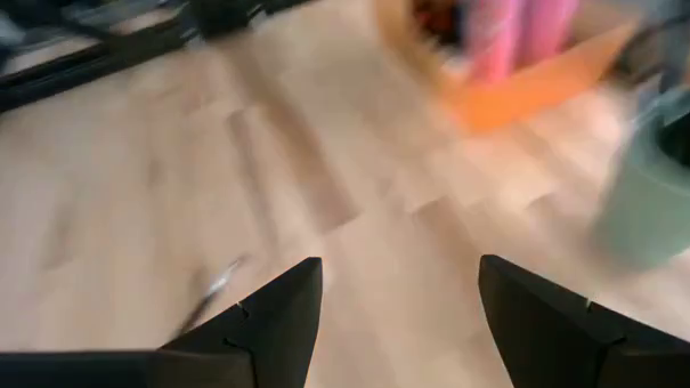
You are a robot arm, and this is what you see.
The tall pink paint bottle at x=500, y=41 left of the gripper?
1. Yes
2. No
2

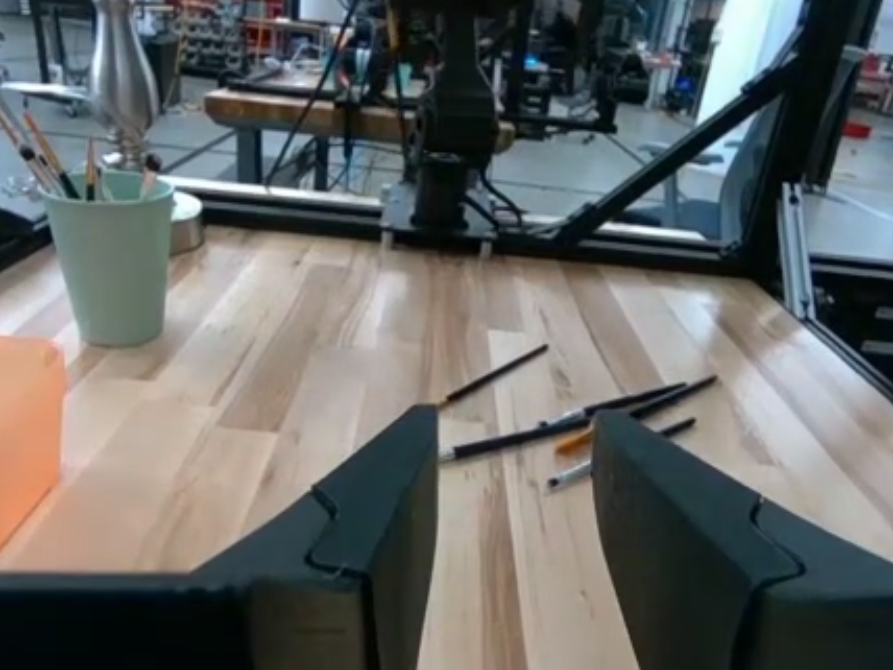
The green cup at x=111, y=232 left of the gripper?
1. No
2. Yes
2

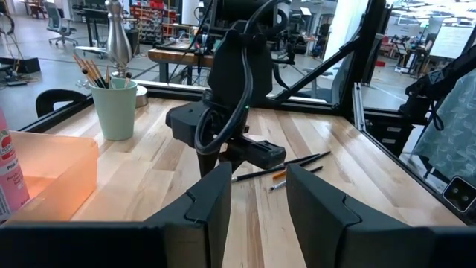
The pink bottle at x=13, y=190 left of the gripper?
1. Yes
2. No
1

